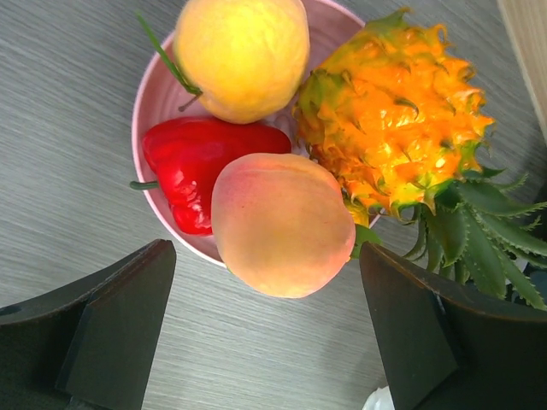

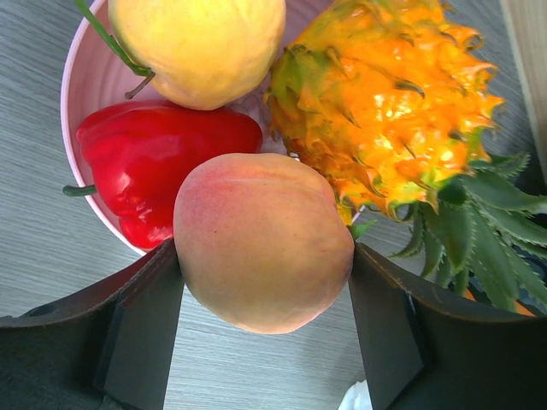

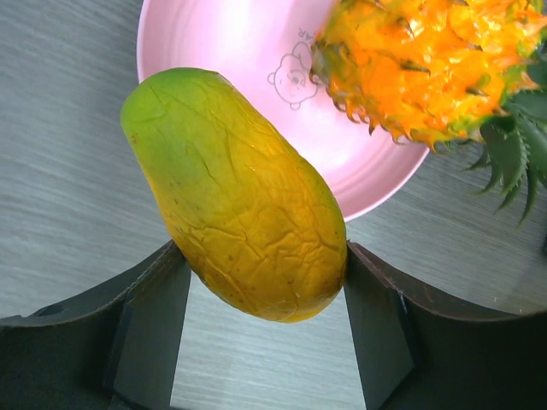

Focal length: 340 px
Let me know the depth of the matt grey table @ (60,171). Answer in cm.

Roughly 21.5 cm.

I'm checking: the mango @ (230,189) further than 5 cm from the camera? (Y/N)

Y.

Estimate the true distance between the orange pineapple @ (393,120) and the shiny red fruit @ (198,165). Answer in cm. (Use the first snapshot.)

Roughly 10.3 cm.

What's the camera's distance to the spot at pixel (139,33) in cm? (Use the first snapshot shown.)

Roughly 22.1 cm.

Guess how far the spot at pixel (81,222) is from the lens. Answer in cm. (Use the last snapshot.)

Roughly 22.5 cm.

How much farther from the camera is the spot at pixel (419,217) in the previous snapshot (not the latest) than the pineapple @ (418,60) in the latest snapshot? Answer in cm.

4.1 cm.

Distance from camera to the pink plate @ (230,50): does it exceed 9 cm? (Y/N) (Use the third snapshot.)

Y.

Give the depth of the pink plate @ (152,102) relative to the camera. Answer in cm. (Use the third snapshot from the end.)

Roughly 21.6 cm.

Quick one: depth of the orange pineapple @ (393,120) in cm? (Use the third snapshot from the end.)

Roughly 16.1 cm.

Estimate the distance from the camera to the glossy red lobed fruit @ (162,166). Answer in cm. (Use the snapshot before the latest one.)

Roughly 14.7 cm.

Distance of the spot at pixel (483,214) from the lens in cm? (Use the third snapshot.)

Roughly 28.4 cm.

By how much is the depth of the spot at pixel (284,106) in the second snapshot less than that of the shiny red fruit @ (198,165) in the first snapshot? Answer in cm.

3.0 cm.

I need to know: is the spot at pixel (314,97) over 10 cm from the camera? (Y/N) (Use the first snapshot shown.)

Y.

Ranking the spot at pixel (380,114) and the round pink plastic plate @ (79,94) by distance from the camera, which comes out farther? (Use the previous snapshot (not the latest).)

The round pink plastic plate @ (79,94).

